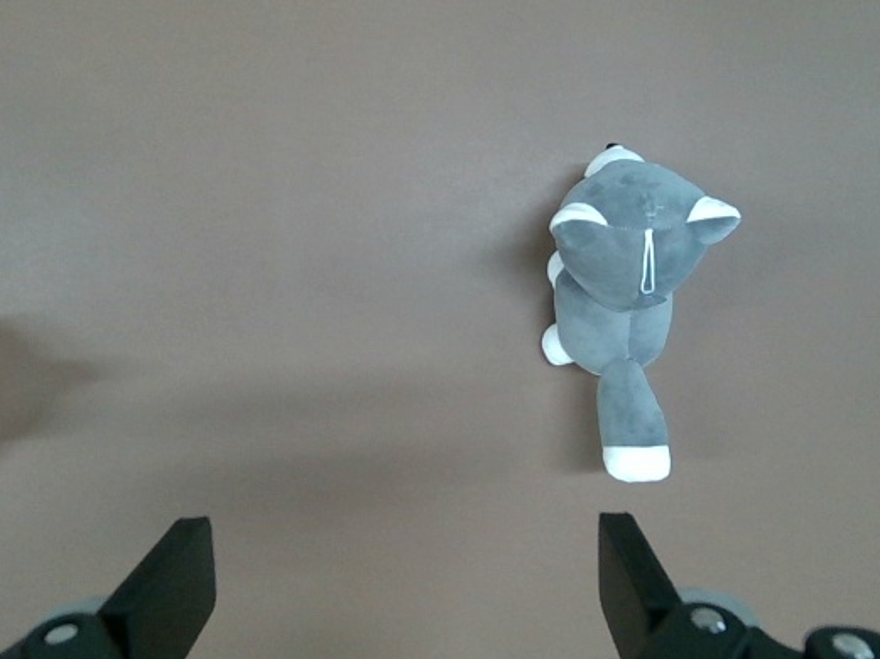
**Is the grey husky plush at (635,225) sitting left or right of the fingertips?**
right

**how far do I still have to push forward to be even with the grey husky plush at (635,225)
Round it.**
~32 centimeters

